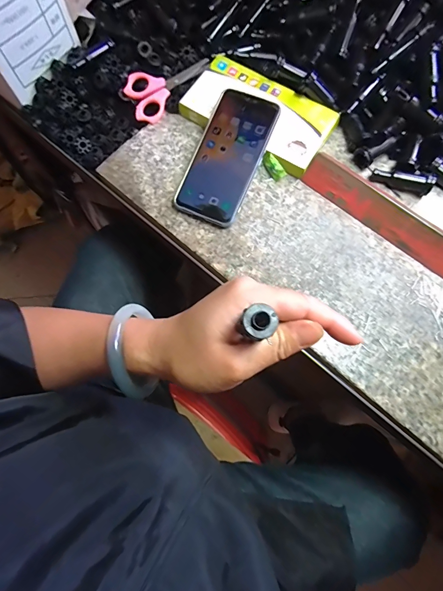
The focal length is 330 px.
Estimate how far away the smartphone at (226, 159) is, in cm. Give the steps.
Opposite edges: (255, 96), (200, 218)
Physical size across the view ≈ 15.4 cm
Size in pixels = √((255 - 200)² + (218 - 96)²) = 134 px
Distance = focal length · physical size / size in pixels = 330 · 15.4 / 134 = 37.9 cm
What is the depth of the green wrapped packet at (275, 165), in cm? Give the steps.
Opposite edges: (264, 153), (281, 179)
Physical size across the view ≈ 3.6 cm
Size in pixels = √((281 - 264)² + (179 - 153)²) = 31 px
Distance = focal length · physical size / size in pixels = 330 · 3.6 / 31 = 38.3 cm
